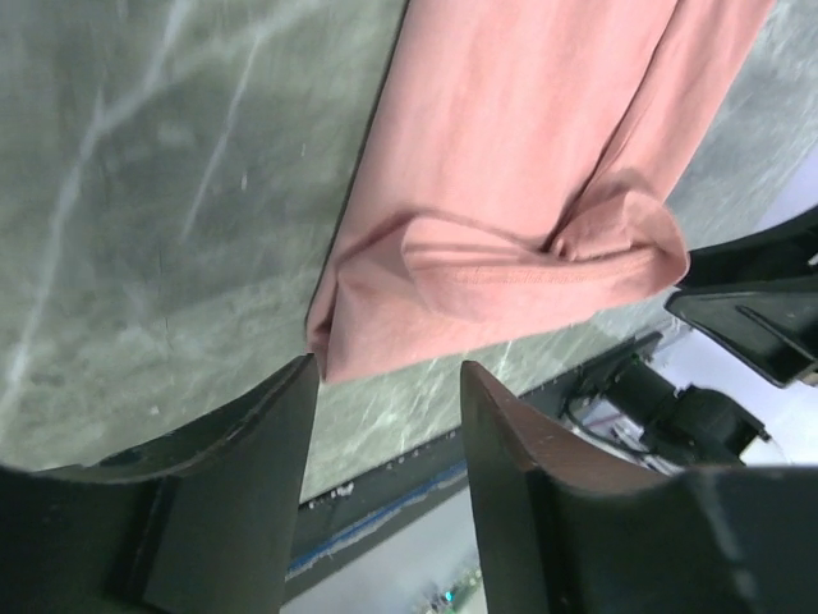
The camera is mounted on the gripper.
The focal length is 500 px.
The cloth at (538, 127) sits 12.6 centimetres from the gripper's fingertips.
